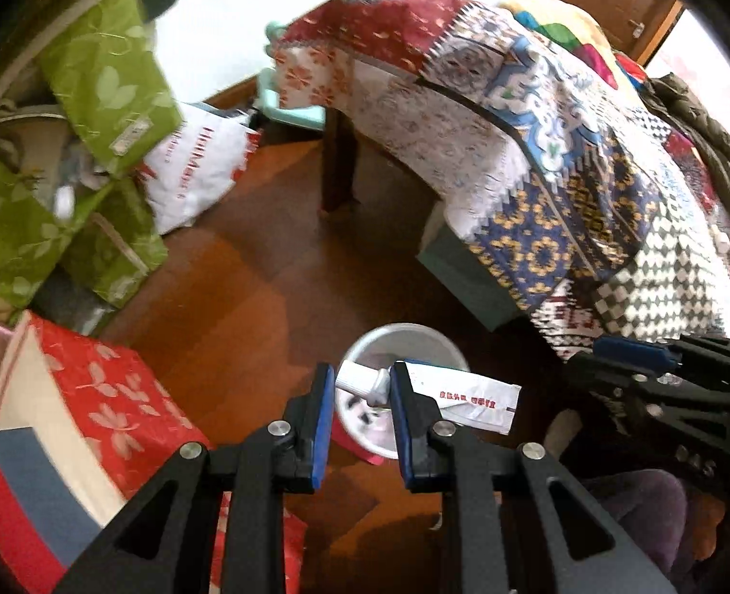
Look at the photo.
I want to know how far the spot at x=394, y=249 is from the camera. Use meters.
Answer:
0.651
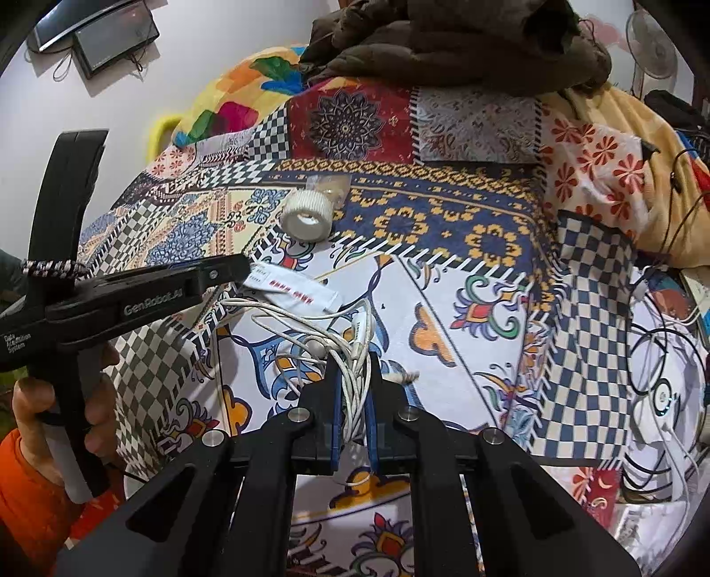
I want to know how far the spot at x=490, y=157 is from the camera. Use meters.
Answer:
0.250
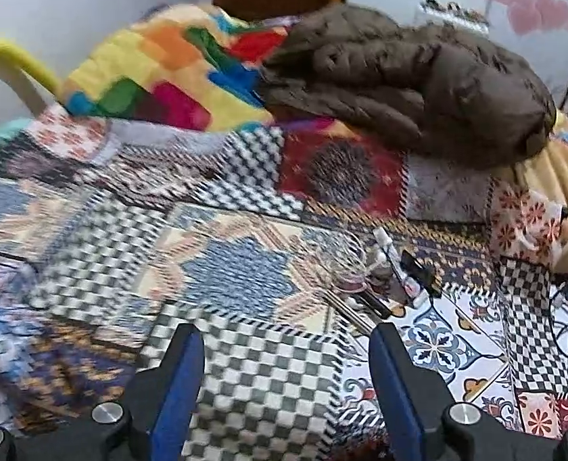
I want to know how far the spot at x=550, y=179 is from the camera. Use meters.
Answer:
0.675
